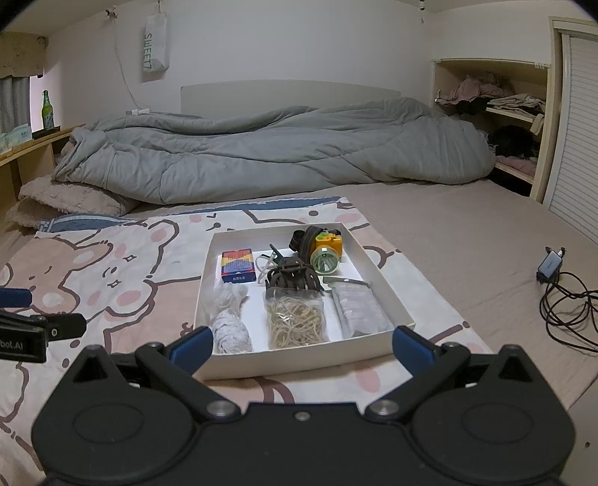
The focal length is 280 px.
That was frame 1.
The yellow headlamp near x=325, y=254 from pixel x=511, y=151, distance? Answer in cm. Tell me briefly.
approx 126.4 cm
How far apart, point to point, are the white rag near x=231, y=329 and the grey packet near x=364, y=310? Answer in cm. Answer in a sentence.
The distance is about 18.4 cm.
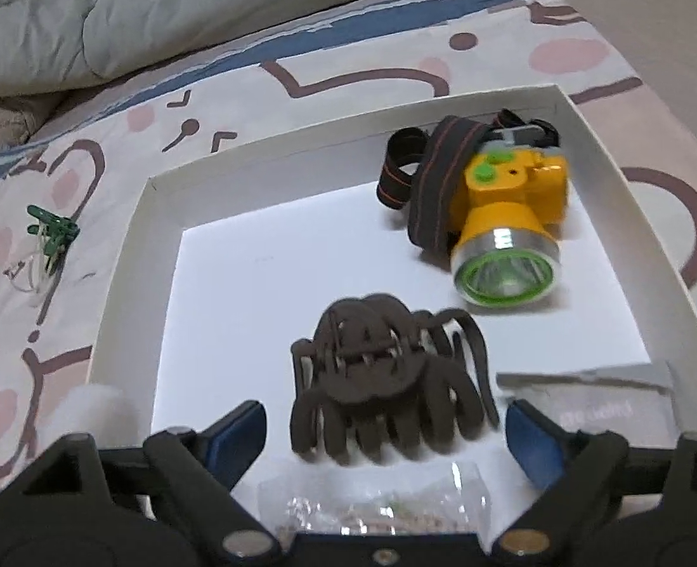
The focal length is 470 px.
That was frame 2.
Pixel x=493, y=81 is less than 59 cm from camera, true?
yes
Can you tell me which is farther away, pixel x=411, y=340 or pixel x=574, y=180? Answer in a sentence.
Pixel x=574, y=180 is deeper.
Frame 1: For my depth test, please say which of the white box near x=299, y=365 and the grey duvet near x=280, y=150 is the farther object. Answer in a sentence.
The grey duvet is the farther one.
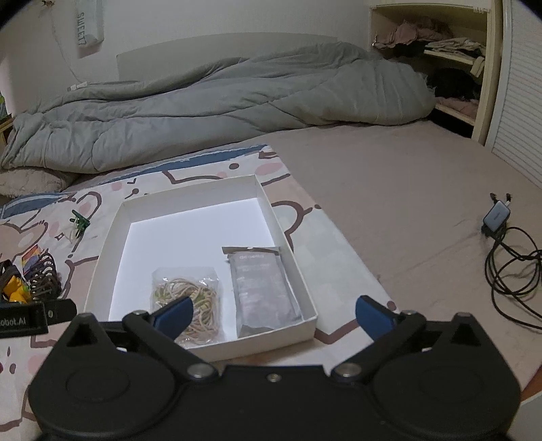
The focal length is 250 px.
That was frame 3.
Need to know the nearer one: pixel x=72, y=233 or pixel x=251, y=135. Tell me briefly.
Pixel x=72, y=233, I think.
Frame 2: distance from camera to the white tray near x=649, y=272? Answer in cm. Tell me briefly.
Roughly 17.8 cm from the viewpoint.
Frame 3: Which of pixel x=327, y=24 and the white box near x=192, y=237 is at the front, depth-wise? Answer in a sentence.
The white box near x=192, y=237 is nearer.
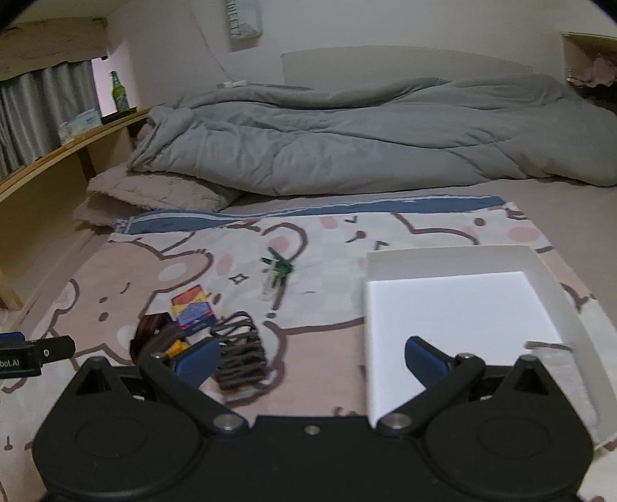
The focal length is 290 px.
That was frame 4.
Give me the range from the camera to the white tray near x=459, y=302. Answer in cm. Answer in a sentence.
I'd estimate 35.7 cm.
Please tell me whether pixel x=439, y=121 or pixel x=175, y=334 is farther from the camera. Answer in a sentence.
Pixel x=439, y=121 lies farther out.
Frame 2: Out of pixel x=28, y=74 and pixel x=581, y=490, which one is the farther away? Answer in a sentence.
Pixel x=28, y=74 sits farther back.
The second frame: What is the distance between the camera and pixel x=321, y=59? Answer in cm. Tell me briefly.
Estimated at 38.4 cm.
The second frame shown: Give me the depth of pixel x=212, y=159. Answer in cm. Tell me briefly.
Close to 28.0 cm.
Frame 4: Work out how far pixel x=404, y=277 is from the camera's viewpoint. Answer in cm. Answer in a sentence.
I'd say 40.6 cm.
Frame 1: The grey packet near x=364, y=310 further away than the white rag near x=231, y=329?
yes
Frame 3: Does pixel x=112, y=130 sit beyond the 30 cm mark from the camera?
yes
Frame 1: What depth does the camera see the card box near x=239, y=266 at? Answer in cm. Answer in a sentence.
It's about 48.5 cm away.
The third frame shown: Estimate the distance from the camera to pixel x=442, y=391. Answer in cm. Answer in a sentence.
I'd estimate 3.9 cm.
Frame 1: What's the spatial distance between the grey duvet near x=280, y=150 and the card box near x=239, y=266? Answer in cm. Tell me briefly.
~55.3 cm
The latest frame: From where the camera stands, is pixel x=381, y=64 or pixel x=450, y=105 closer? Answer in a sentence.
Pixel x=450, y=105 is closer to the camera.
